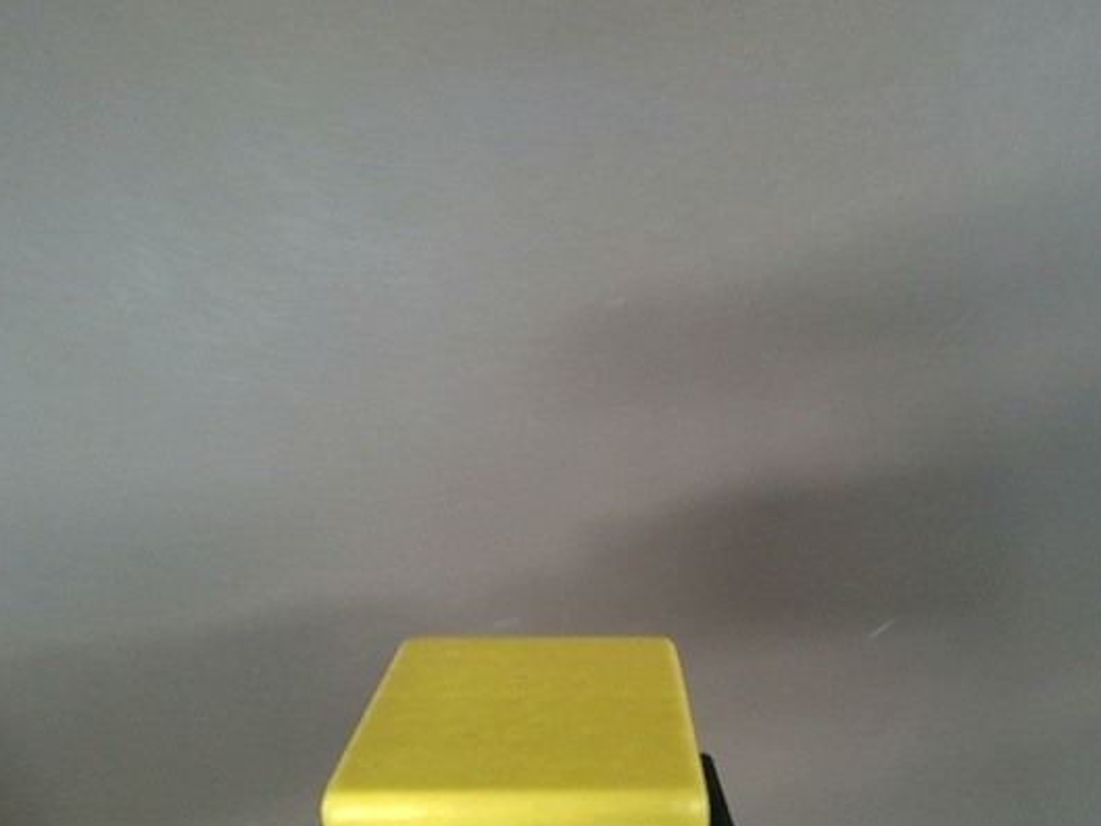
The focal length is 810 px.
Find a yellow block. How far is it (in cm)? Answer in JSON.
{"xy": [518, 814], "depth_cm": 10.5}
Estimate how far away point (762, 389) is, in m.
0.263
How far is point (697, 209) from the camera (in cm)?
24.8
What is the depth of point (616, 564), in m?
0.280
